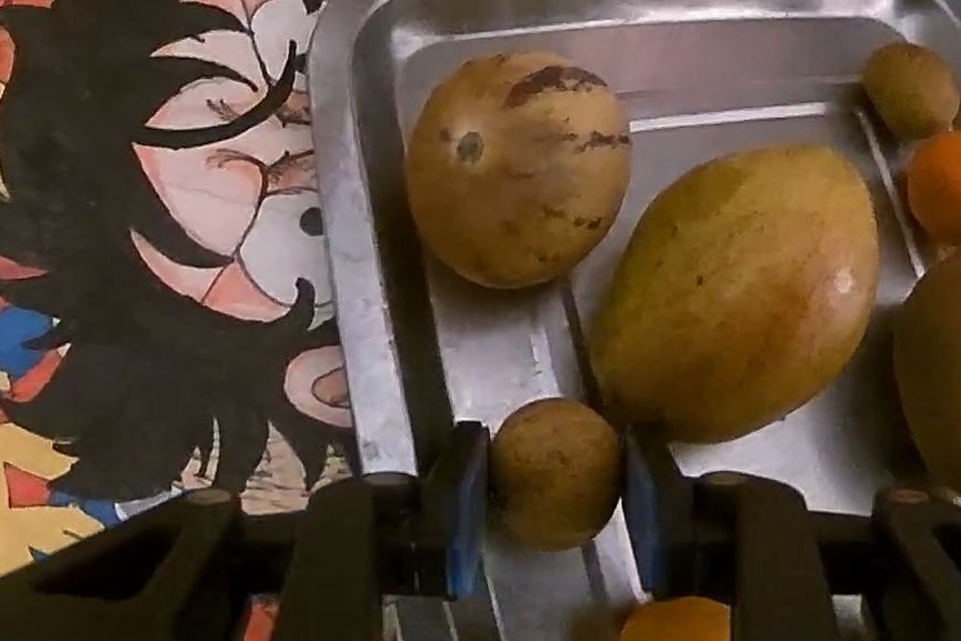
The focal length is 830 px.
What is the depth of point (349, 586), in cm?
7.5
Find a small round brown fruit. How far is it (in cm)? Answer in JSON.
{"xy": [556, 463], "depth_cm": 13.5}
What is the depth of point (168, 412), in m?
0.16
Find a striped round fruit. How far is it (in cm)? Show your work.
Position in the image: (517, 169)
Endpoints: (518, 52), (518, 289)
Size in the image = 289 − 52 = 237 px
Real size ≈ 4.7 cm
Distance = focal length × real size / size in the image = 830 × 4.7 / 237 = 16.5 cm
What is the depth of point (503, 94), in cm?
15.7
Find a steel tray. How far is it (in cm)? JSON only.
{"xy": [356, 186], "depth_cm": 17.6}
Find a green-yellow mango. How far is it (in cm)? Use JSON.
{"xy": [736, 293], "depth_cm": 14.8}
